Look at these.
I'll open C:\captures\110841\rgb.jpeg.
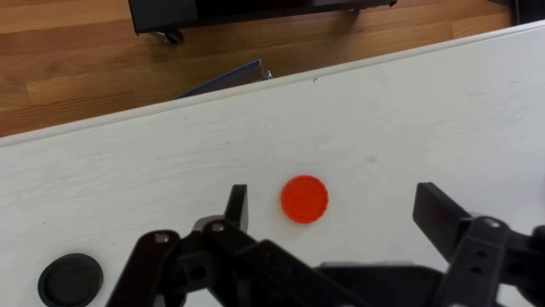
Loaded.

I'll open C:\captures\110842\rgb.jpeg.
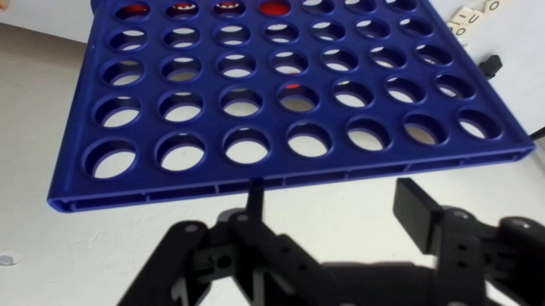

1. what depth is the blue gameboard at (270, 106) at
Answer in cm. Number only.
18.4
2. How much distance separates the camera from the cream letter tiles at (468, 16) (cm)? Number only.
39.1
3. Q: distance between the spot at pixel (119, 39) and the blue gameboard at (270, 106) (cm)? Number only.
11.8
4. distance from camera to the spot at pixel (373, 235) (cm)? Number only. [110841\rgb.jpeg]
22.2
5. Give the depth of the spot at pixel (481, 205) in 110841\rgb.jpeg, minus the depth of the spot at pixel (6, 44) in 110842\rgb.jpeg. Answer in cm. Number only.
-10.5
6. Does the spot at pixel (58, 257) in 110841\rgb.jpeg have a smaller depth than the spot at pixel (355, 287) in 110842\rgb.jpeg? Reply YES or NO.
NO
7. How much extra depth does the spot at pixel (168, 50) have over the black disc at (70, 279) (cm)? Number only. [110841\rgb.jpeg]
62.6
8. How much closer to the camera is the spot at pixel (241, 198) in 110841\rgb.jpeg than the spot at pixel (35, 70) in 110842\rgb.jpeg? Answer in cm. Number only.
20.9
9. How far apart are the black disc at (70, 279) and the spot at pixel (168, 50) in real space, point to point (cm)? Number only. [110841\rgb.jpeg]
73.1
